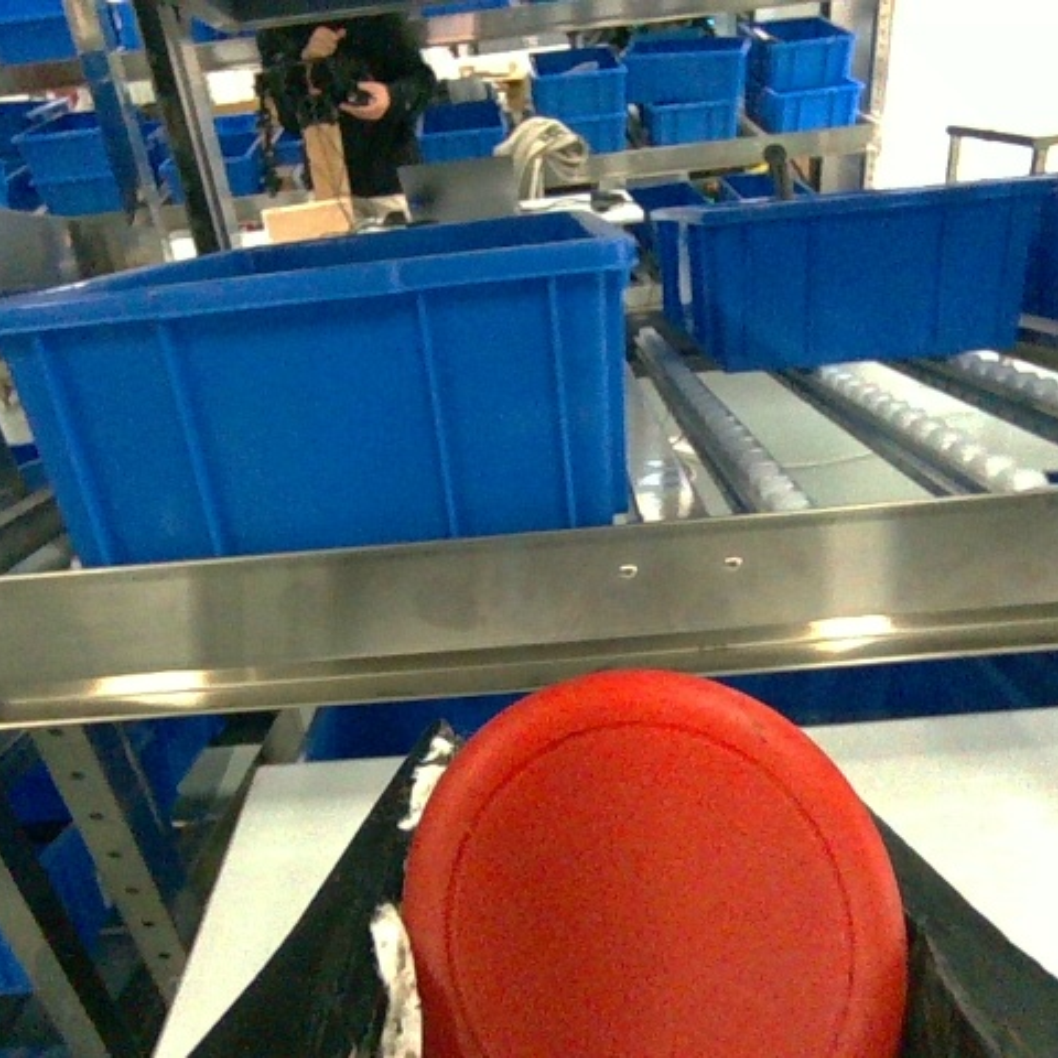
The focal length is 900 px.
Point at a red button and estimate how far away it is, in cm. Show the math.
Location: (655, 871)
Edge pixels: (406, 864), (891, 864)
Apparent size = 891 - 406 = 485 px
Actual size ≈ 3.7 cm
Depth = focal length × actual size / apparent size = 900 × 3.7 / 485 = 6.9 cm
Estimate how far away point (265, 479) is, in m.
0.49
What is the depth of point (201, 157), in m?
1.04
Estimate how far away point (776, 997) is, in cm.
6.8
